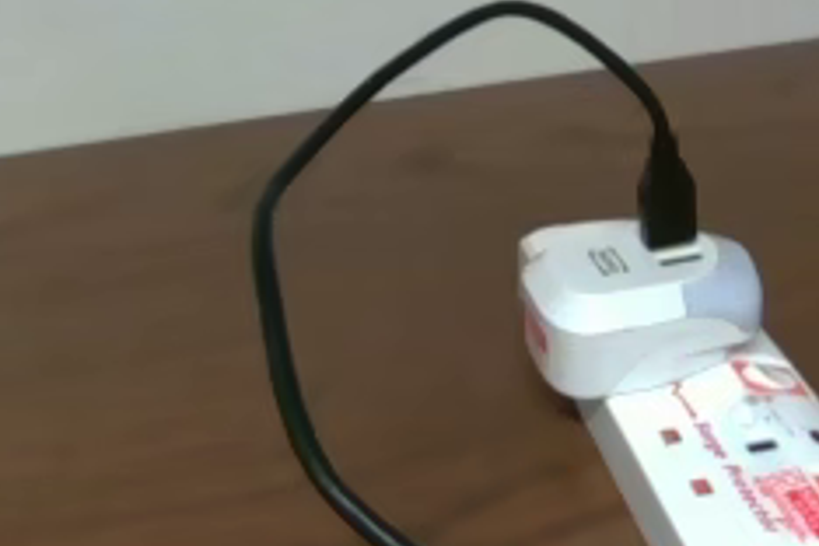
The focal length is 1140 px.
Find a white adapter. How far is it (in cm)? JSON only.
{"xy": [635, 313], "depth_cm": 33.8}
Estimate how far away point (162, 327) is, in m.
0.451
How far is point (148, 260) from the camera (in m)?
0.498
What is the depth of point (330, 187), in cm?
53.8
